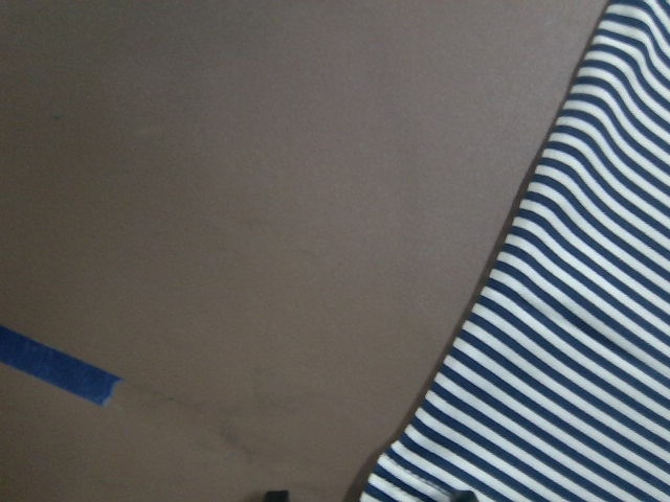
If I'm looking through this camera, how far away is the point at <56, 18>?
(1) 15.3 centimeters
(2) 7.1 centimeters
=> (1) 15.3 centimeters
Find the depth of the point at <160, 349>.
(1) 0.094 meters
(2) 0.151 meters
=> (2) 0.151 meters
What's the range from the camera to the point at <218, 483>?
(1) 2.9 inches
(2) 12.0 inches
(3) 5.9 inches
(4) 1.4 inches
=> (3) 5.9 inches
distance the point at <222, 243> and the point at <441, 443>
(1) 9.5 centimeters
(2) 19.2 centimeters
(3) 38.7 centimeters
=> (1) 9.5 centimeters
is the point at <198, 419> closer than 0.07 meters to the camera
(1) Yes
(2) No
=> (2) No
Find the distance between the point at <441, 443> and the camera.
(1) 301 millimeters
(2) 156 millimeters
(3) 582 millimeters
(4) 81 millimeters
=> (2) 156 millimeters
